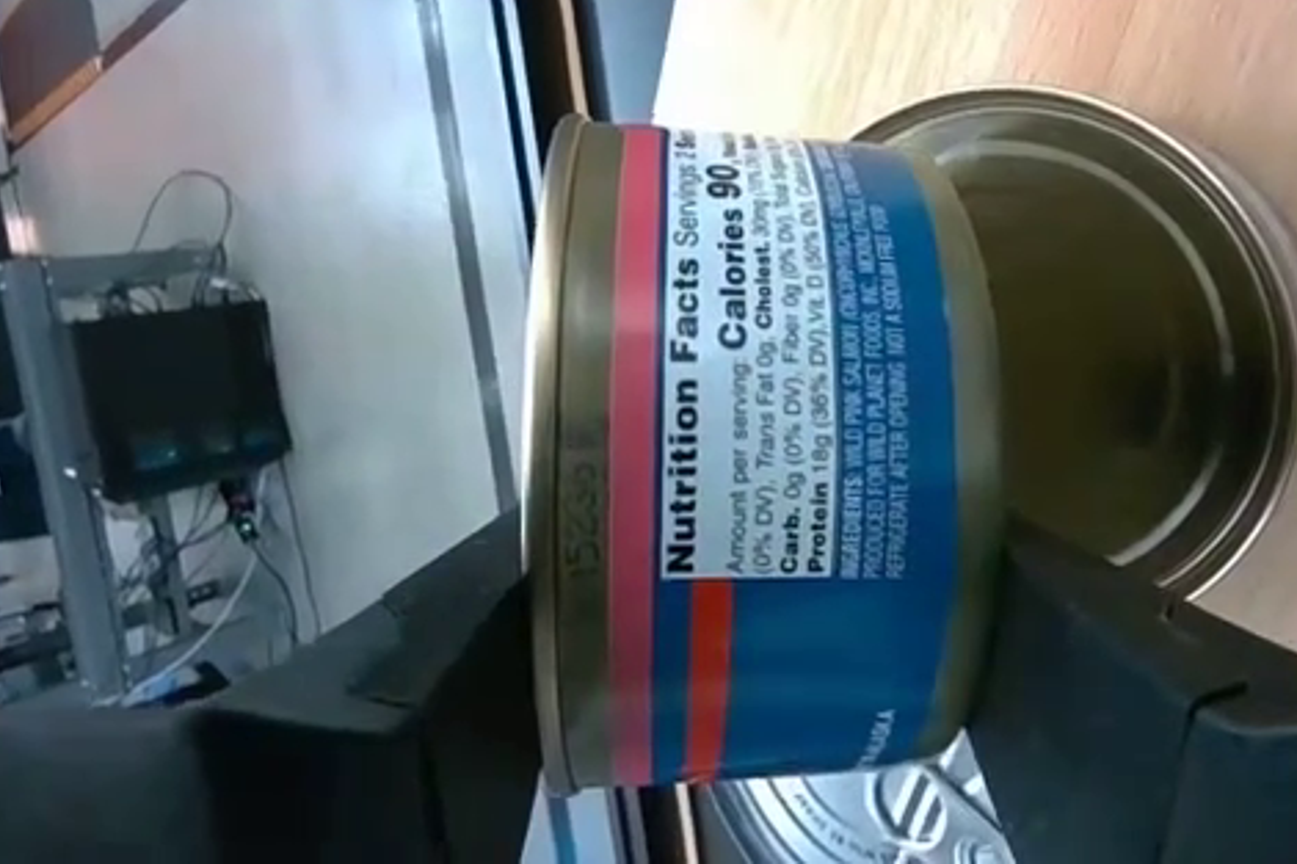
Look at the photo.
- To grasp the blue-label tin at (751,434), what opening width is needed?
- about 0.044 m
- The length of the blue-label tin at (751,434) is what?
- about 0.066 m
